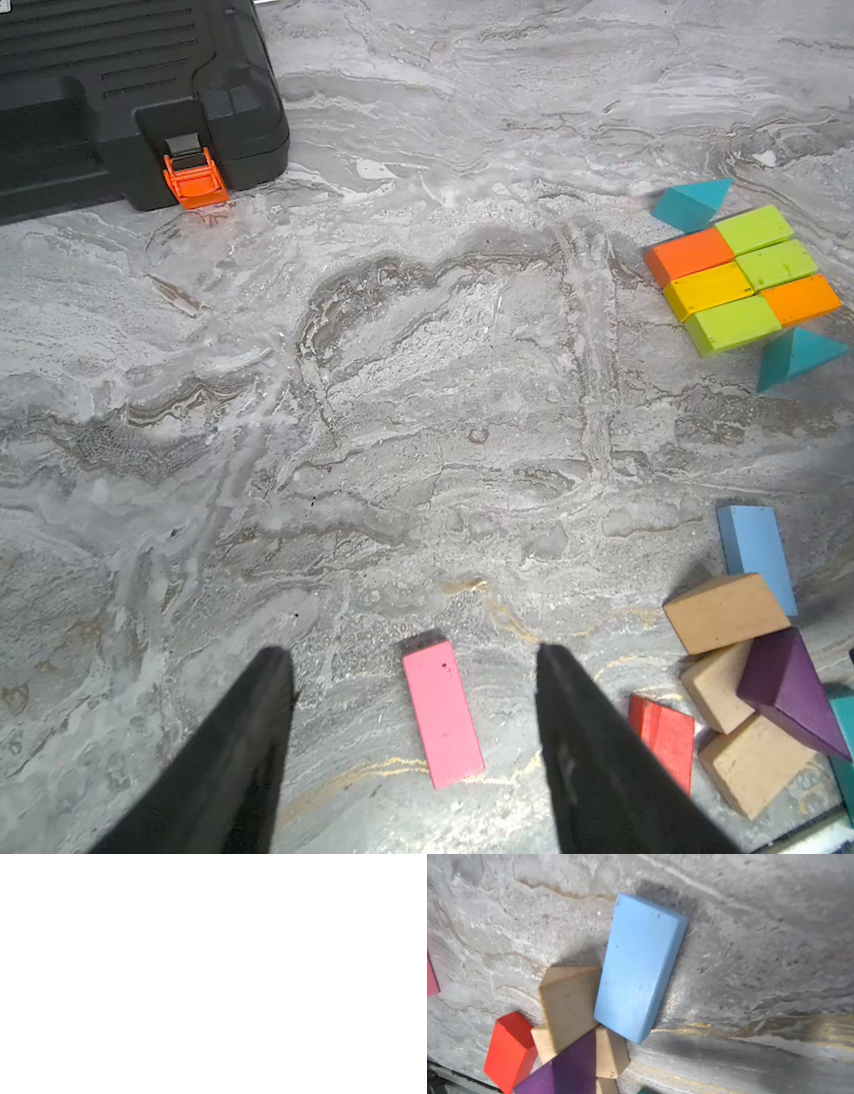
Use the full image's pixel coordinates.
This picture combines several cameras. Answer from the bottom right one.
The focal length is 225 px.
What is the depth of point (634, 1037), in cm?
11.3
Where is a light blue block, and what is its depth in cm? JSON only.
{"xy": [641, 968], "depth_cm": 10.2}
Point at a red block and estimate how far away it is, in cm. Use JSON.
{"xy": [510, 1051], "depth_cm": 15.5}
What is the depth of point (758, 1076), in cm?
11.0
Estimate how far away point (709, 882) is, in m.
0.094
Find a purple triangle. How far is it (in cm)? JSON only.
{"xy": [564, 1087], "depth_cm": 10.9}
